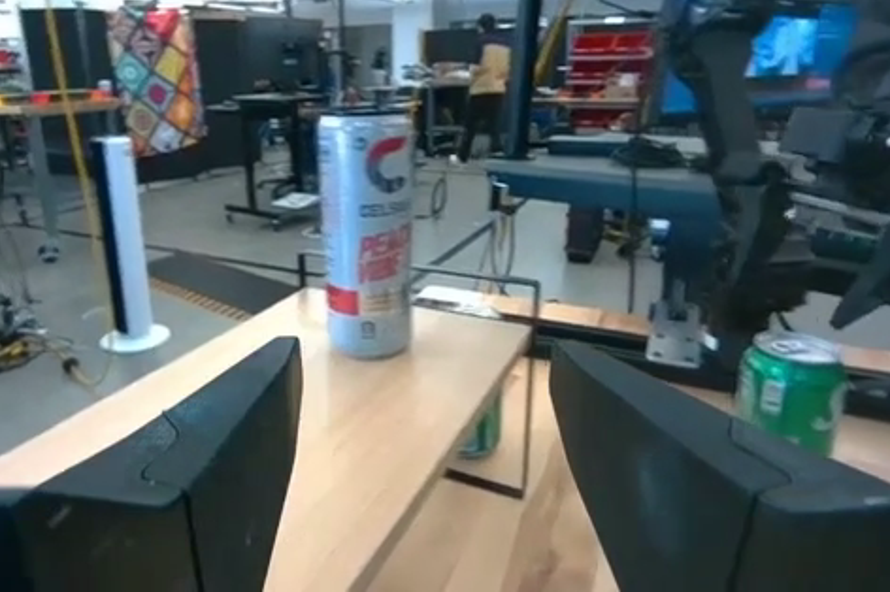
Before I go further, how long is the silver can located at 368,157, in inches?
6 inches

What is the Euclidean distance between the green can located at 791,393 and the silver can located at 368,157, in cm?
35 centimeters

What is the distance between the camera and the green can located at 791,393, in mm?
431 millimeters

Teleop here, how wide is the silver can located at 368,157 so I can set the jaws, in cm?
5 centimeters

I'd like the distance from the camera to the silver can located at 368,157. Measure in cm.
36 centimeters

